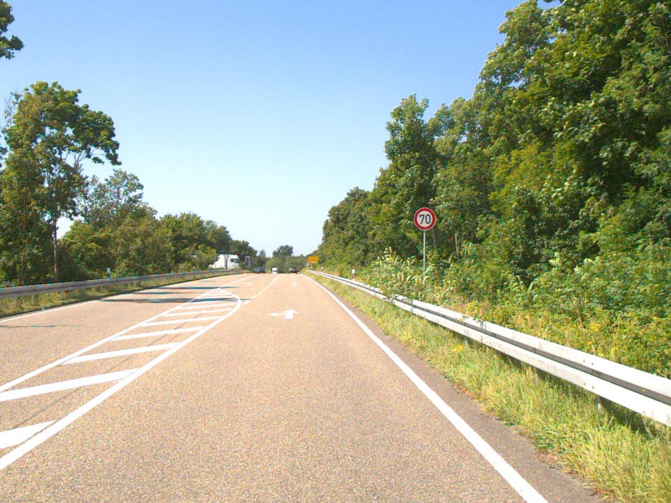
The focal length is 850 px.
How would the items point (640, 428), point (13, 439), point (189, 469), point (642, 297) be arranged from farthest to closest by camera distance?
point (642, 297), point (13, 439), point (189, 469), point (640, 428)

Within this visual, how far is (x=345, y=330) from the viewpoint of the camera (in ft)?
66.4

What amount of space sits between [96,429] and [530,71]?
18.1 metres

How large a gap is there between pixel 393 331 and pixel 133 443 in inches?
468

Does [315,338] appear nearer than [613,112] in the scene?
Yes

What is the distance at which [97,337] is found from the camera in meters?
17.5

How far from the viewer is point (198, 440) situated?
287 inches

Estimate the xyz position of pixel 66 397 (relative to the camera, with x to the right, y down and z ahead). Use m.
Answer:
(-3.08, 1.59, 9.56)

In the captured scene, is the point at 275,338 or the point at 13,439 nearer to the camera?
the point at 13,439

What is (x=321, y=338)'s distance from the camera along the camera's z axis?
58.4 ft

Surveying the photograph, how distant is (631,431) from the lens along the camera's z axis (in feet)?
20.4

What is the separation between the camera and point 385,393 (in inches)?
401

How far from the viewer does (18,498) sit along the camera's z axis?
5.46 metres

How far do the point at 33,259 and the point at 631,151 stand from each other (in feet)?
104

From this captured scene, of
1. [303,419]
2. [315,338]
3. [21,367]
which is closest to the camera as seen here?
[303,419]

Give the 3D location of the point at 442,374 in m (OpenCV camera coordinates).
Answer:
(1.52, 1.66, 12.03)

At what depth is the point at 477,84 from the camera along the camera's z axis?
144 feet

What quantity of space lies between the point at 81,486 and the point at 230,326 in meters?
15.3

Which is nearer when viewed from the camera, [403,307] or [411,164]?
[403,307]

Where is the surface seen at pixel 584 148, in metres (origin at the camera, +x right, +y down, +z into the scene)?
(6.71, -2.65, 23.14)

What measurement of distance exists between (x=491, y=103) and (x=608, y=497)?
127ft

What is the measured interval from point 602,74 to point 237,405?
17.4 m

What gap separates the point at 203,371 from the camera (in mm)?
12062
